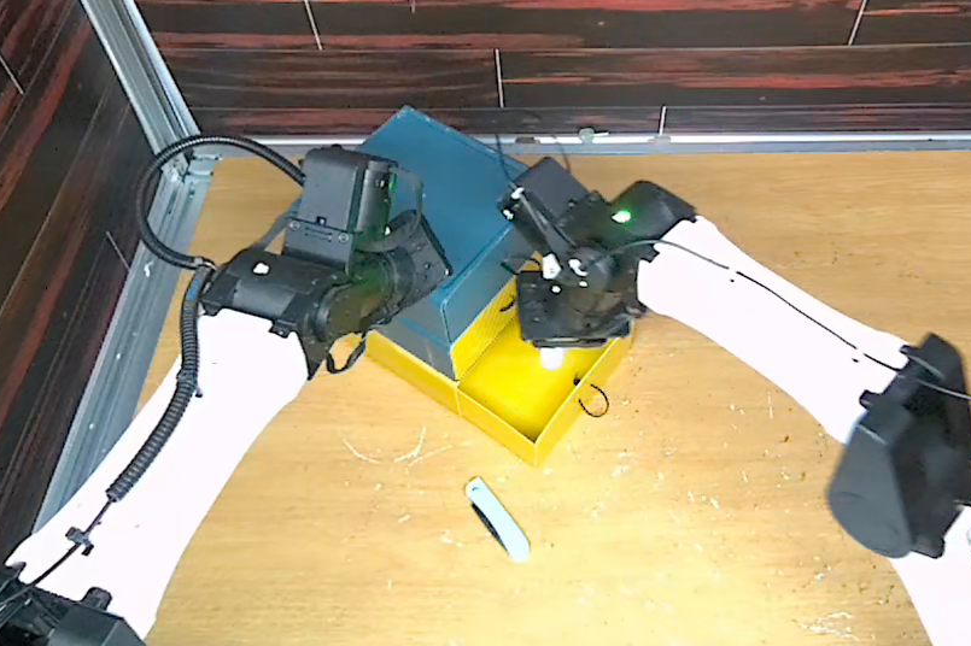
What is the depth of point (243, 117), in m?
1.246
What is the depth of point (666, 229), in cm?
63.4
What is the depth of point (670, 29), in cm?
110.3
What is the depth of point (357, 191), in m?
0.611
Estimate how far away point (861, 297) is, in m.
1.087
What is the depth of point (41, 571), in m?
0.420
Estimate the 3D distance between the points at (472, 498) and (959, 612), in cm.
47.7
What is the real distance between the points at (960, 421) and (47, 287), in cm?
90.7
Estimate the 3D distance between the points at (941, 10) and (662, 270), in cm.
69.1
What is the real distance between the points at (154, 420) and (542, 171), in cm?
34.3
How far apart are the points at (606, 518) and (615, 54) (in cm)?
57.8
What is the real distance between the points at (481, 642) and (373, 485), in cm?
19.8
